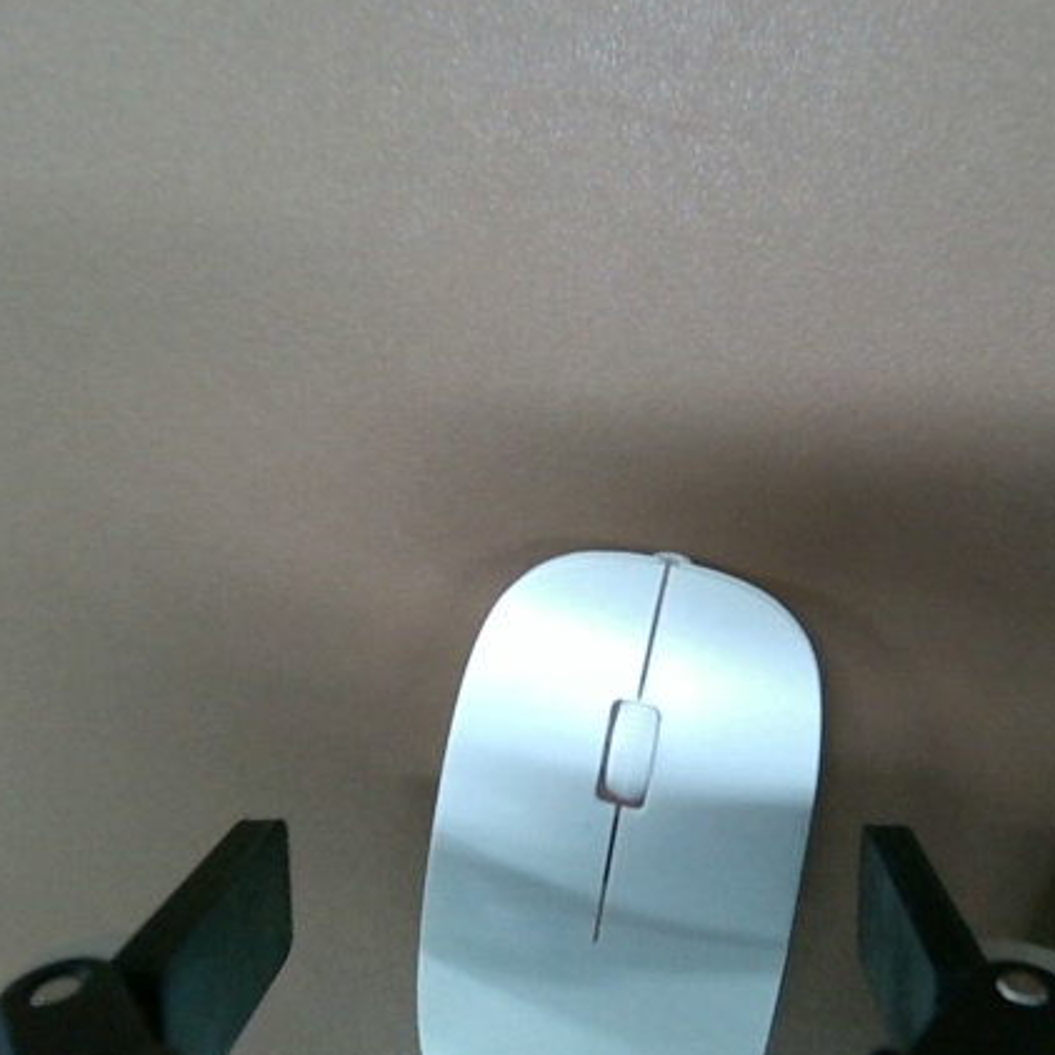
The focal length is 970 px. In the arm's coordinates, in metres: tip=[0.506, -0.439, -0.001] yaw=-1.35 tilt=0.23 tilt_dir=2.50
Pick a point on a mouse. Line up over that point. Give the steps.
Mouse: pixel (623, 811)
Where the gripper would land: (577, 847)
Error right in the image ≈ 0.010 m
Error up in the image ≈ 0.014 m
Image right, in the arm's axes = (cos(yaw), sin(yaw)) = (cos(-1.35), sin(-1.35)) = (0.219, -0.976)
Image up, in the arm's axes = (-sin(yaw), cos(yaw)) = (0.976, 0.219)
Move = error right * image right + error up * image up = 0.010 * (0.219, -0.976) + 0.014 * (0.976, 0.219) = (0.016, -0.007) m
Goal = tip + move = (0.506, -0.439) + (0.016, -0.007) = (0.522, -0.446) m
Length of the move = sqrt(0.016^2 + (-0.007)^2) = 0.017 m
Lined up before moving (within 0.02 m)? 0.017 < 0.02, so yes
